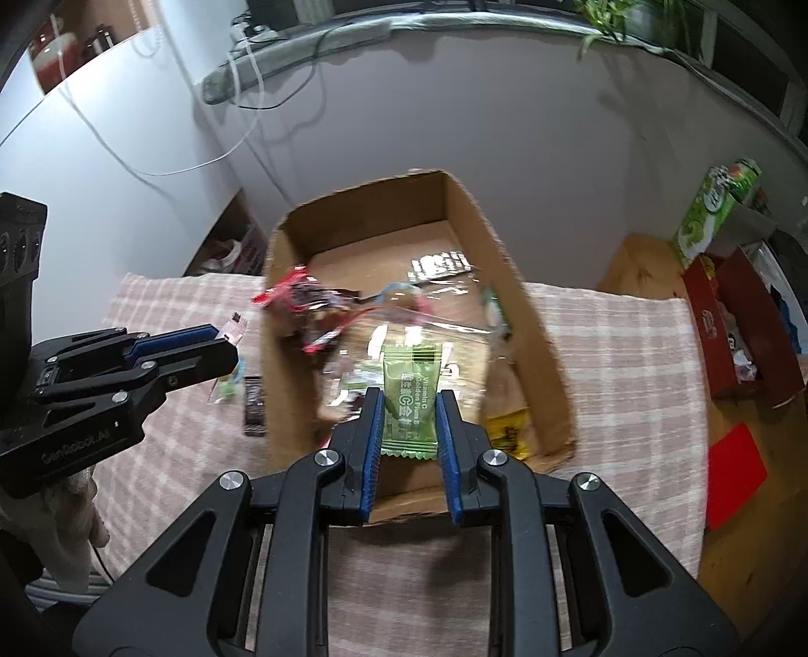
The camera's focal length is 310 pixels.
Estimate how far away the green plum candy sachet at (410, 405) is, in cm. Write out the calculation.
Physical size ≈ 4.7 cm
Opposite edges: (410, 458), (412, 345)
Apparent size = √((412 − 410)² + (458 − 345)²) = 113 px
Depth = focal length × physical size ÷ apparent size = 310 × 4.7 ÷ 113 = 12.9 cm
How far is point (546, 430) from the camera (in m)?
0.18
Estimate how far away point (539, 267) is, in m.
0.75
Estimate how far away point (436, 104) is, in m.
0.45
